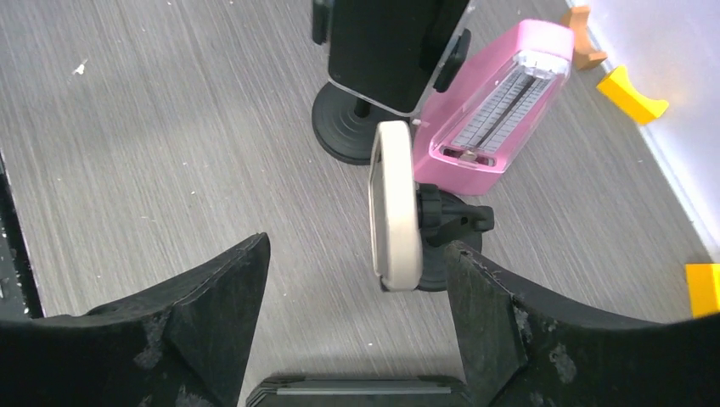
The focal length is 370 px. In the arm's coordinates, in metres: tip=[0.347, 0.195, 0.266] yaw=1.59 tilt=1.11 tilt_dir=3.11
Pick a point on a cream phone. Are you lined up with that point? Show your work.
Cream phone: pixel (396, 203)
Spot straight below the gripper: (333, 273)
Gap right in the image ≈ 0.016 m
Gap up in the image ≈ 0.018 m
Image right, in the arm's axes = (cos(yaw), sin(yaw)) = (cos(1.59), sin(1.59)) = (-0.019, 1.000)
Image up, in the arm's axes = (-sin(yaw), cos(yaw)) = (-1.000, -0.019)
Move = gap right × image right + gap up × image up = 0.016 × (-0.019, 1.000) + 0.018 × (-1.000, -0.019) = (-0.018, 0.016) m
Goal = tip + move = (0.347, 0.195) + (-0.018, 0.016) = (0.329, 0.211) m
Length of the move = √((-0.018)² + 0.016²) = 0.024 m
Lined up (within 0.02 m)? 0.024 ≥ 0.02, so no
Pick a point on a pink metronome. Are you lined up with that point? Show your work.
Pink metronome: pixel (492, 110)
Spot straight below the gripper: (333, 273)
Gap right in the image ≈ 0.115 m
Gap up in the image ≈ 0.120 m
Image right, in the arm's axes = (cos(yaw), sin(yaw)) = (cos(1.59), sin(1.59)) = (-0.019, 1.000)
Image up, in the arm's axes = (-sin(yaw), cos(yaw)) = (-1.000, -0.019)
Move = gap right × image right + gap up × image up = 0.115 × (-0.019, 1.000) + 0.120 × (-1.000, -0.019) = (-0.122, 0.113) m
Goal = tip + move = (0.347, 0.195) + (-0.122, 0.113) = (0.225, 0.308) m
Length of the move = √((-0.122)² + 0.113²) = 0.166 m
Lined up (within 0.02 m)? 0.166 ≥ 0.02, so no
